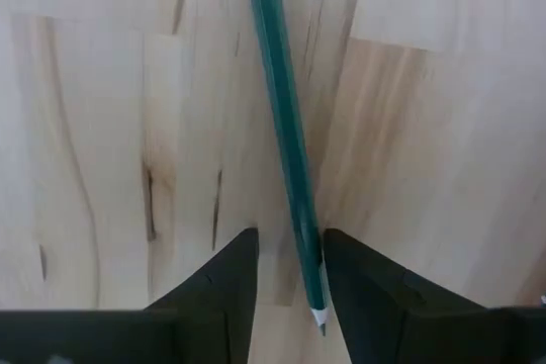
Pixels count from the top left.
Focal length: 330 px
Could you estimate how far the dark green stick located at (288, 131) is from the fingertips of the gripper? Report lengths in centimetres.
approximately 3.9 cm
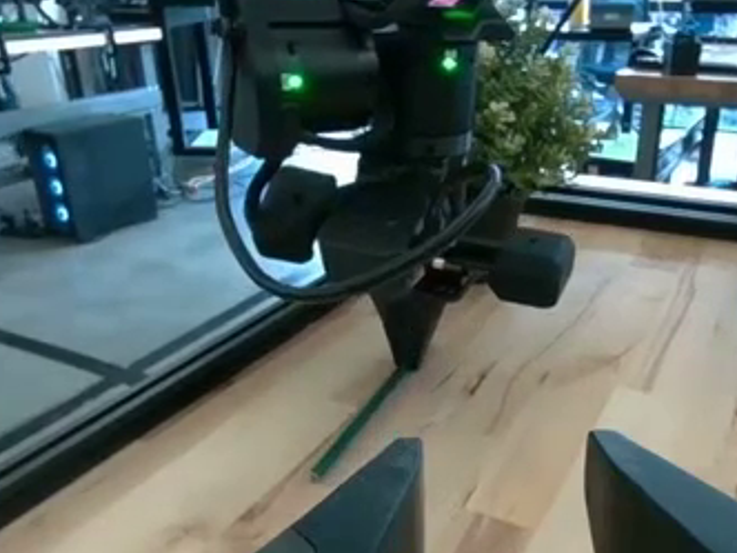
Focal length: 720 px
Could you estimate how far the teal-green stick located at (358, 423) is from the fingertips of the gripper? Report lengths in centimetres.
approximately 31.5 cm
